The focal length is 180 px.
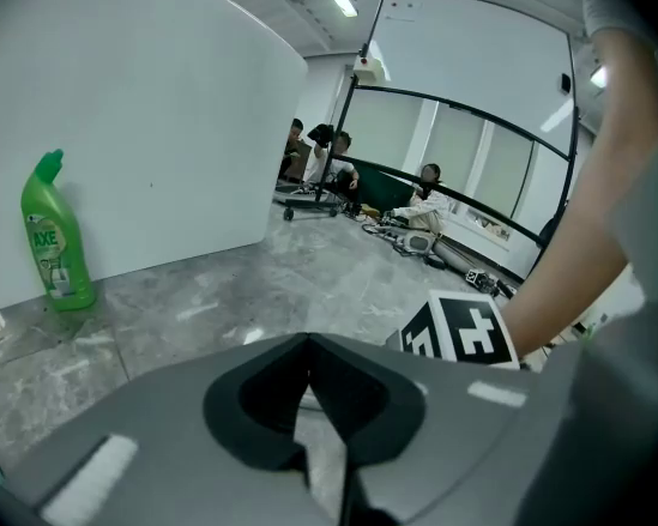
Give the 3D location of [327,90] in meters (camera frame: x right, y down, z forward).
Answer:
(0.060, -3.124, 2.490)

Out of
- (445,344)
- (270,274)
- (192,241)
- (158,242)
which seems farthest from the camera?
(270,274)

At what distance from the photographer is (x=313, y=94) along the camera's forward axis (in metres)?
2.60

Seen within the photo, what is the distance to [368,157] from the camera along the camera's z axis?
2.66 metres

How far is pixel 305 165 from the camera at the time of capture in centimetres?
299.1

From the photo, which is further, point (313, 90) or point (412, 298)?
point (313, 90)

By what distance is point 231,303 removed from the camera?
32.3cm

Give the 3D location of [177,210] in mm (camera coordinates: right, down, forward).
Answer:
(-297, -102, 278)

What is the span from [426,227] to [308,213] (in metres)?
1.38

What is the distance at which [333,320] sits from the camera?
1.270 ft

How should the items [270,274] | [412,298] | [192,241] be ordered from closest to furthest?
[192,241] < [270,274] < [412,298]

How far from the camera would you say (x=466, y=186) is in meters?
2.17

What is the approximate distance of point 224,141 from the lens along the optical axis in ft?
0.94

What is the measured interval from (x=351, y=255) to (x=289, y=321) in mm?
436

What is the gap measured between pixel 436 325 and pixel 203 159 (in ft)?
1.42

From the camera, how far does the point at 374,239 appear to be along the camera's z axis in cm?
107.9

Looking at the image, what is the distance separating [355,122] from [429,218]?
211.7cm

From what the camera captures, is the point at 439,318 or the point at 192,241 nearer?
the point at 439,318

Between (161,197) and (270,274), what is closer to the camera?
(161,197)

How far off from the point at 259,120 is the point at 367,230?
3.142 feet

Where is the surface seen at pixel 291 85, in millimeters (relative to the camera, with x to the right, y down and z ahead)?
(-83, -451, 334)

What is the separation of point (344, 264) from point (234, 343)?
0.44m

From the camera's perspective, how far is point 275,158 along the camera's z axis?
1.412 ft
